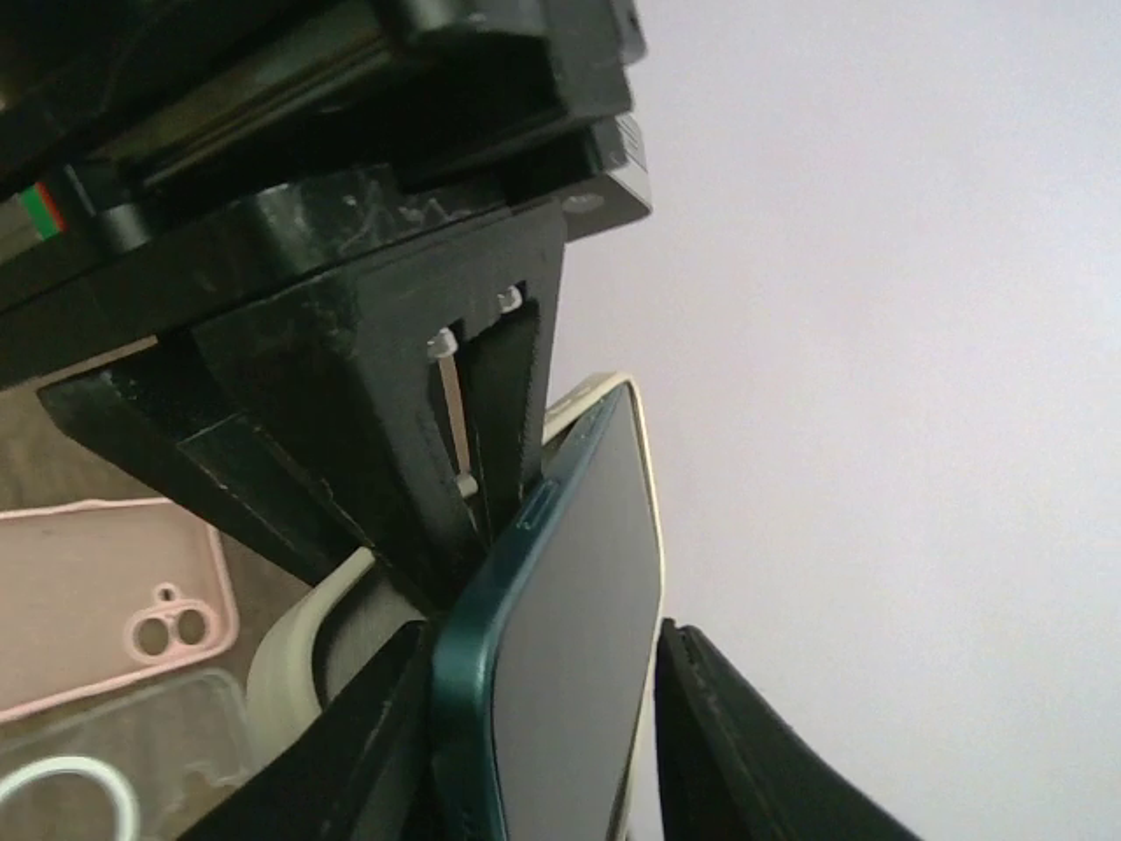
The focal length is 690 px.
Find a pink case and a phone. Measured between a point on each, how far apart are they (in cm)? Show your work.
Pink case: pixel (102, 579), depth ~ 28.7 cm
Phone: pixel (547, 640), depth ~ 9.4 cm
Gap across the image ~ 19.5 cm
Depth gap = 28.7 - 9.4 = 19.3 cm
Distance = sqrt(gap across the image**2 + depth gap**2) = sqrt(19.5**2 + 19.3**2) = 27.4 cm
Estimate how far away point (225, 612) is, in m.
0.322
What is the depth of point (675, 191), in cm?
53.2
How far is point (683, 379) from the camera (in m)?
0.520
